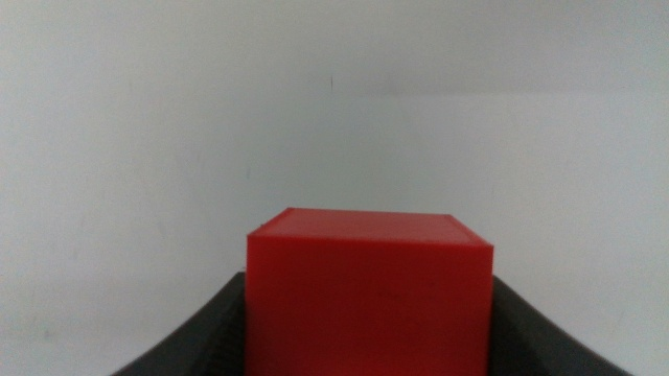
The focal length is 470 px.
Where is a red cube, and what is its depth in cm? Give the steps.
Pixel: (370, 280)
Opposite edges: (245, 291), (491, 295)
Size in pixels = √((491 − 245)² + (295 − 291)²) = 246 px
True size ≈ 5.3 cm
Depth = focal length × true size ÷ size in pixels = 470 × 5.3 ÷ 246 = 10.1 cm
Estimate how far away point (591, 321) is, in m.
0.26
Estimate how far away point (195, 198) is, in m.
0.26
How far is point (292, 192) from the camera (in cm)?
26.2
